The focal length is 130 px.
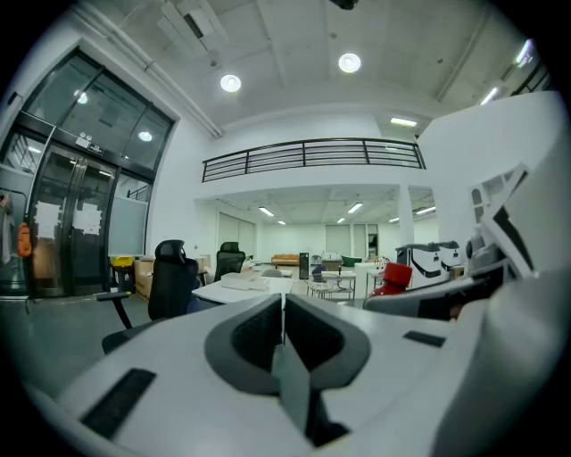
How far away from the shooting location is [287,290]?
0.981 m

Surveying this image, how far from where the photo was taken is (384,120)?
303.5cm

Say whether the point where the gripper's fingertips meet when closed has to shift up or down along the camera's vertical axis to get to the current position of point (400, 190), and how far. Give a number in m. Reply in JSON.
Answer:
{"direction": "up", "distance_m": 0.870}

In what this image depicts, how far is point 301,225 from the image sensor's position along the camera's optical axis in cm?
680.8

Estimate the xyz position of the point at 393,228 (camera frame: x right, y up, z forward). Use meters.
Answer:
(5.842, 0.042, 6.099)

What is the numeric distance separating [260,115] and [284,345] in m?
5.048

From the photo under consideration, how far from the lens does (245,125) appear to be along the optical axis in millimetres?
3505

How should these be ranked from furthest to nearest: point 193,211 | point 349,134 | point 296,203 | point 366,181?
point 296,203 > point 193,211 > point 349,134 > point 366,181

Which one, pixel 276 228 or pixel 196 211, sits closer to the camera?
pixel 196 211

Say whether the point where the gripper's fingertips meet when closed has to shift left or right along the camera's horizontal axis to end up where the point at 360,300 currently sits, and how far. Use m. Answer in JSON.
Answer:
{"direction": "right", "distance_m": 1.474}

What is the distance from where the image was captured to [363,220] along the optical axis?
611.7 cm

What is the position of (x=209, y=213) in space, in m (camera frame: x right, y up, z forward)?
(-2.371, 0.478, 3.944)

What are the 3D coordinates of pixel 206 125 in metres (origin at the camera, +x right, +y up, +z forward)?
(-2.369, 3.167, 3.186)

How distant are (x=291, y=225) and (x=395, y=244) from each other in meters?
5.801

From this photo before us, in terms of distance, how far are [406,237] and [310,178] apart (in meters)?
2.336

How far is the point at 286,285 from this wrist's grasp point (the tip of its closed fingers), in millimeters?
1109

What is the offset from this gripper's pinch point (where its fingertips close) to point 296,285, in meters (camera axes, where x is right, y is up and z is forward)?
(0.394, -1.758, 4.019)

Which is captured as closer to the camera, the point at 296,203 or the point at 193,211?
the point at 193,211

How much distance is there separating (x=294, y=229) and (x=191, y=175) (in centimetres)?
506.6

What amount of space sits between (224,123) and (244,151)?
1.414 meters

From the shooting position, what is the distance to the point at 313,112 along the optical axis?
3.019 meters

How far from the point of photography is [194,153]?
3183mm

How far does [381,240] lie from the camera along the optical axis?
6156mm

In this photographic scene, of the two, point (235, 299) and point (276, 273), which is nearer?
point (235, 299)

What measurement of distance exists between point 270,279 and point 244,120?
439.4cm

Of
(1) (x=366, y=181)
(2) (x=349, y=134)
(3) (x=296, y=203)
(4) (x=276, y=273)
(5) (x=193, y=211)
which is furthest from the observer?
(3) (x=296, y=203)

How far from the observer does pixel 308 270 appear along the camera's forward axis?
4.860 m
